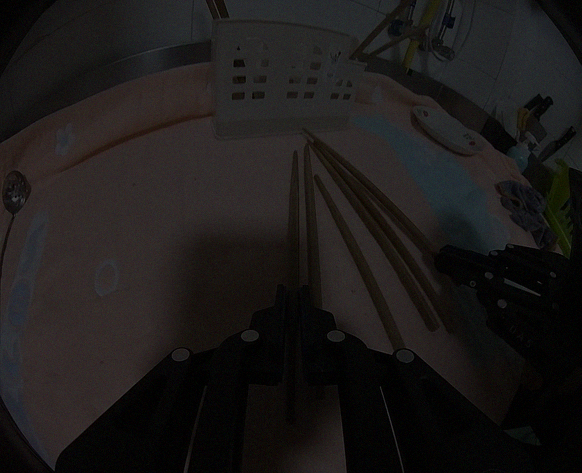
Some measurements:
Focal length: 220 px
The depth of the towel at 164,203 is 164 millimetres.
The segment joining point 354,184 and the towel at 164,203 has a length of 174 millimetres.
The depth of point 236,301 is 128 millimetres.
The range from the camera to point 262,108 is 222 millimetres.
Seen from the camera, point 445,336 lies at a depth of 127 millimetres.
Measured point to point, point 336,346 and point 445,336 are 118 millimetres apart.
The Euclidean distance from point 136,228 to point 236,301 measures 101 millimetres.
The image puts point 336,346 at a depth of 73 millimetres.
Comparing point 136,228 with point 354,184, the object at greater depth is point 354,184.
